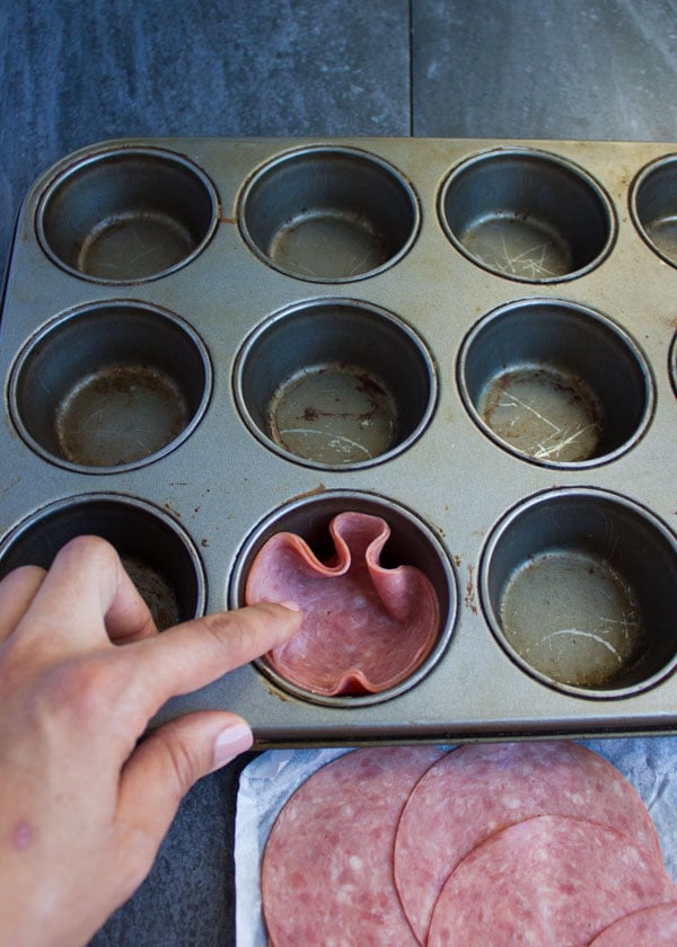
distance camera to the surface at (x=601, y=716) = 0.354 m
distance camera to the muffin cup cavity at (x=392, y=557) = 0.404 m
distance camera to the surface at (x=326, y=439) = 0.440 m
